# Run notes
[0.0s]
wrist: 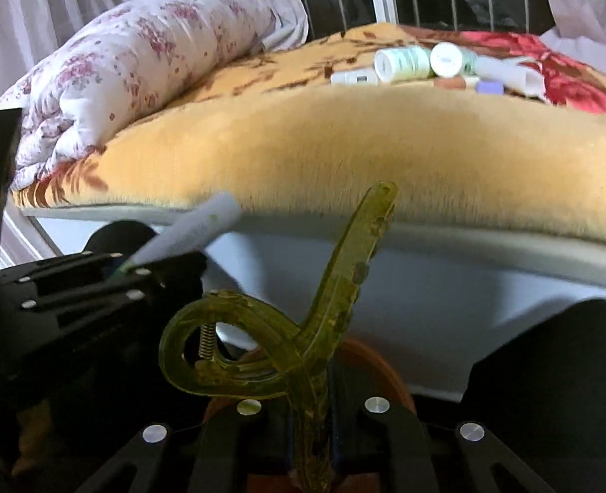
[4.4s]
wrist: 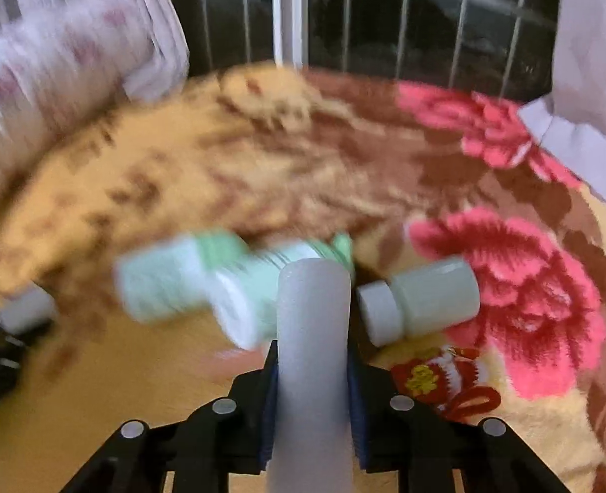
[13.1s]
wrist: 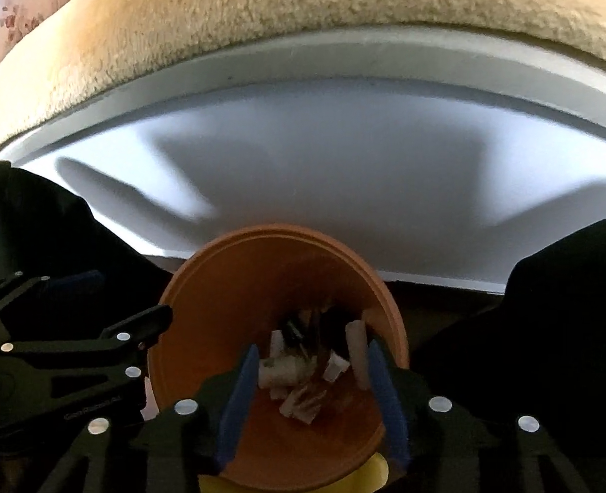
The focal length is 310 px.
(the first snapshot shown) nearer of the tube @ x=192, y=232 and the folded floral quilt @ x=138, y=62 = the tube
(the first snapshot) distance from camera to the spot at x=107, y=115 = 34.3 centimetres
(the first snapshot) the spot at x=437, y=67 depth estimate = 30.7 centimetres
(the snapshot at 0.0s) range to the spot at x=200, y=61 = 51.7 centimetres
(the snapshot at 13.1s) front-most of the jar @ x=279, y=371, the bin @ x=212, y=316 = the bin
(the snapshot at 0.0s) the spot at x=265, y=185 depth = 21.7 centimetres
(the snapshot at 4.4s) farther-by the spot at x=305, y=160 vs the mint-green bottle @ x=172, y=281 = 14.7 centimetres
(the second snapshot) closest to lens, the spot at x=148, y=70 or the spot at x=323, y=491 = the spot at x=323, y=491
